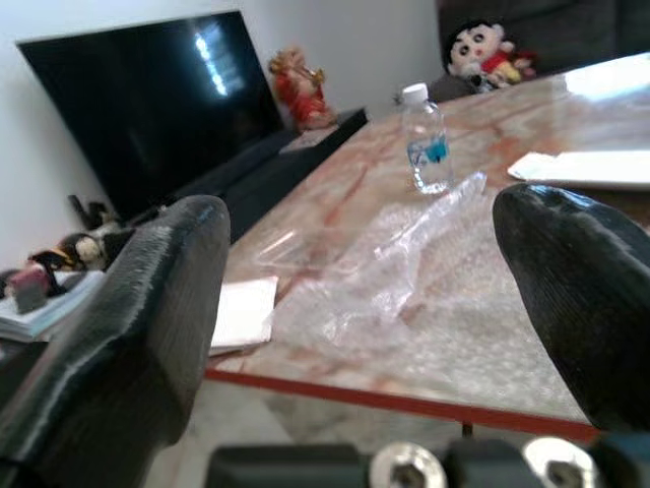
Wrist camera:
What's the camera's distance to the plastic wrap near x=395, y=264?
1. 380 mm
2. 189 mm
1.
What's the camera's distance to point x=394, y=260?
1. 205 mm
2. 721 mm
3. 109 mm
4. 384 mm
4.
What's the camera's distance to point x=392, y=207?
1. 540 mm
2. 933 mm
1.
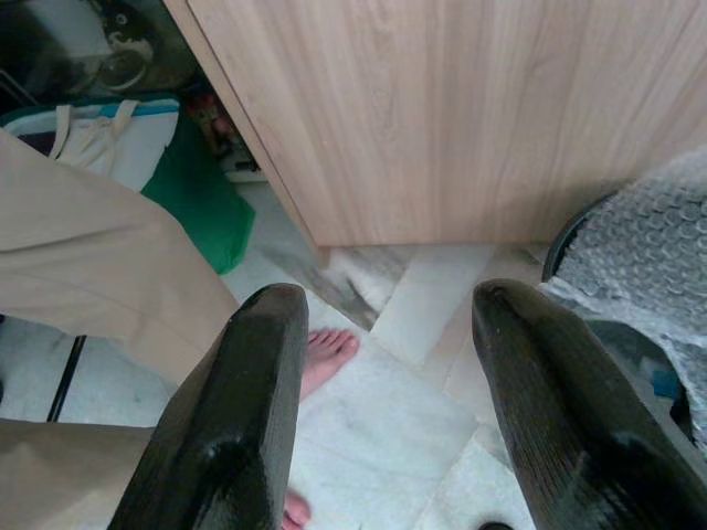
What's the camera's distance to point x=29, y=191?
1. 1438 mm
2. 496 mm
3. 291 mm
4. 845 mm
3.
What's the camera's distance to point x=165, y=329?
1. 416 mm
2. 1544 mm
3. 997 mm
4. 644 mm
1.
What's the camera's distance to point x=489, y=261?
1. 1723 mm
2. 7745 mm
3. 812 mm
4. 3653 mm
3.
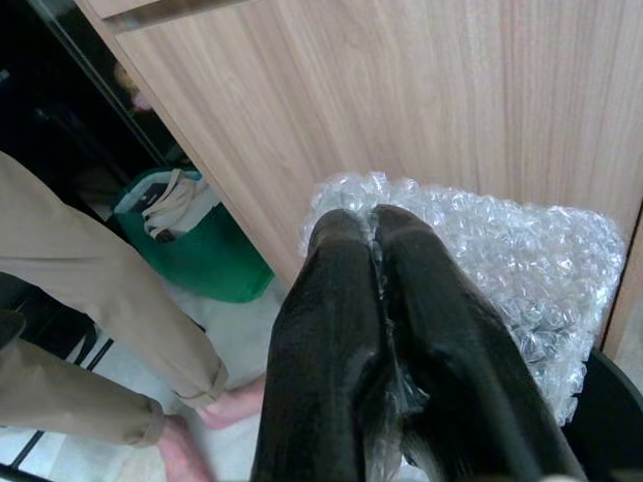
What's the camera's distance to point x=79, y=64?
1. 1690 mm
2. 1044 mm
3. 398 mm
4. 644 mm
2.
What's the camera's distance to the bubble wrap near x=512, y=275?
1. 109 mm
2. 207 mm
1.
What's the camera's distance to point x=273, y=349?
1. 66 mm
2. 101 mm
1.
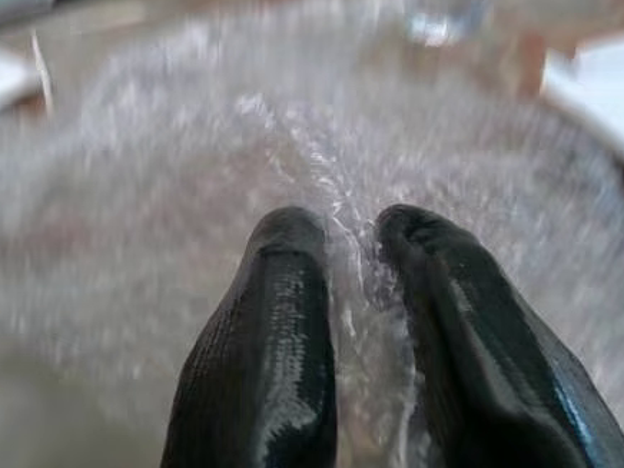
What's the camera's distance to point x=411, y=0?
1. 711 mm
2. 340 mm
2.
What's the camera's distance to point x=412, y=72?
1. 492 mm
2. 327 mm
2.
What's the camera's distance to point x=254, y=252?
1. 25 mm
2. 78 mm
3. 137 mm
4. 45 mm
2.
